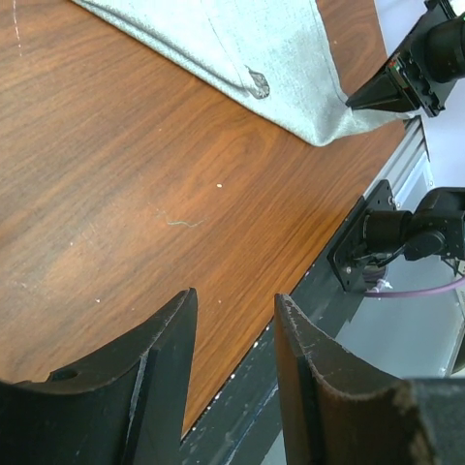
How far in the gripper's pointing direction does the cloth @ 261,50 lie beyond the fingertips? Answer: 329 millimeters
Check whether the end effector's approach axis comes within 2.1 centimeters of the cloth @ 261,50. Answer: No
